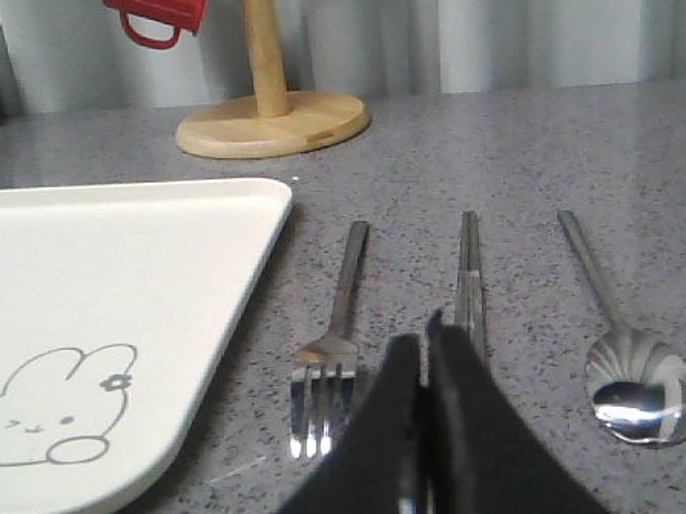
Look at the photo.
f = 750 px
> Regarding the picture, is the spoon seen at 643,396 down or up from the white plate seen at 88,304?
Down
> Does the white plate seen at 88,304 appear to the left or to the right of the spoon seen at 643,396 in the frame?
Left
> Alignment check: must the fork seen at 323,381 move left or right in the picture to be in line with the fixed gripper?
Right
